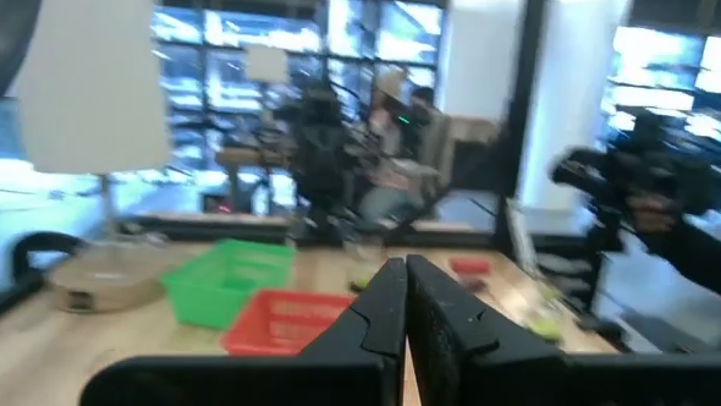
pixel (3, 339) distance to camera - 16.5 in
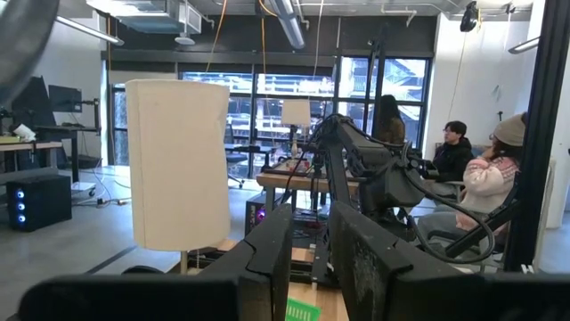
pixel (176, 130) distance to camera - 15.9 in
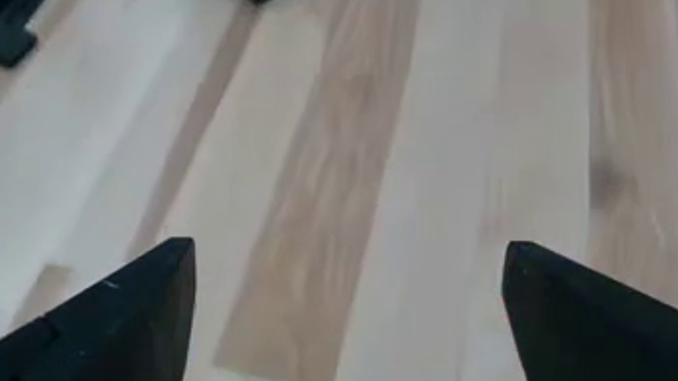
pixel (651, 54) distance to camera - 12.9 in
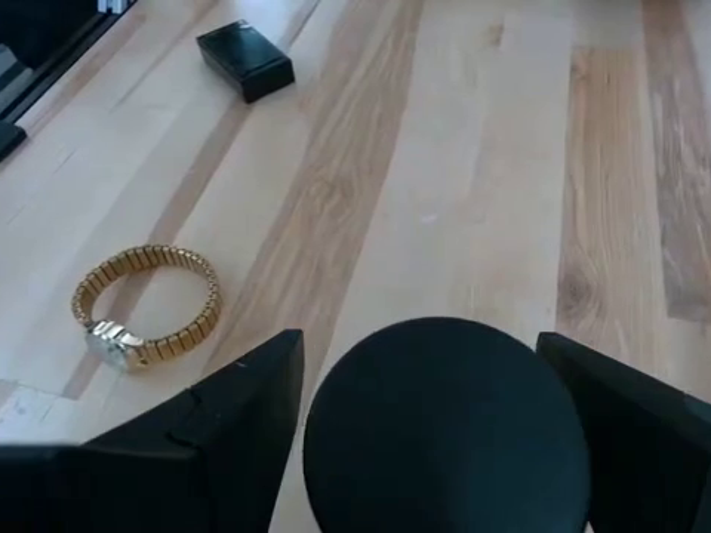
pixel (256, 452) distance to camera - 3.1 in
